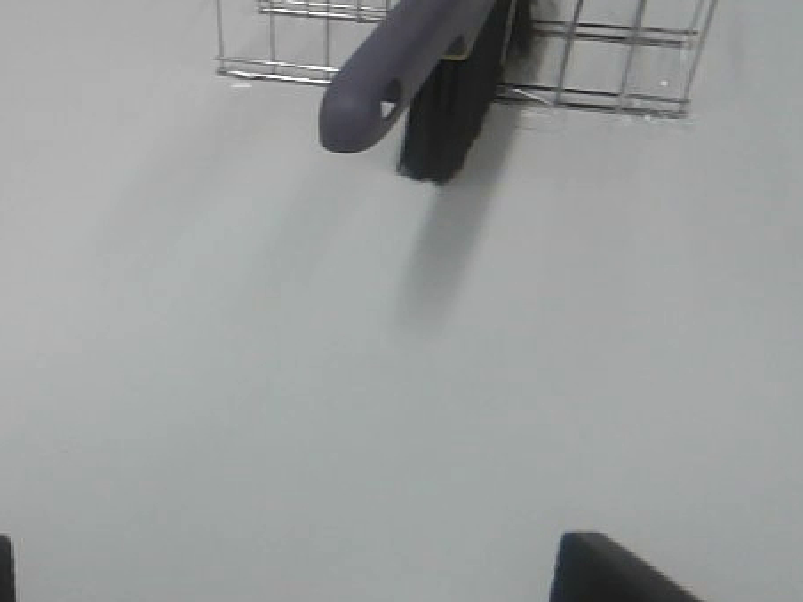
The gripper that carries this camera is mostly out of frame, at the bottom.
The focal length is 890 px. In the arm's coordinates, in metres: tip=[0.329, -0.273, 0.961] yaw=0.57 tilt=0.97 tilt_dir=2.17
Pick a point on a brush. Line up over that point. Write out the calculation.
Brush: pixel (414, 61)
Spot straight below the gripper: below the image
Offset right in the image ≈ 0.055 m
Offset up in the image ≈ 0.269 m
Image right, in the arm's axes = (cos(yaw), sin(yaw)) = (cos(0.57), sin(0.57)) = (0.842, 0.540)
Image up, in the arm's axes = (-sin(yaw), cos(yaw)) = (-0.540, 0.842)
Move = offset right × image right + offset up × image up = 0.055 × (0.842, 0.540) + 0.269 × (-0.540, 0.842) = (-0.099, 0.256) m
Target = tip + move = (0.329, -0.273) + (-0.099, 0.256) = (0.230, -0.017) m
Length of the move = √((-0.099)² + 0.256²) = 0.274 m
Lined up already (within 0.02 m)? 0.274 ≥ 0.02, so no
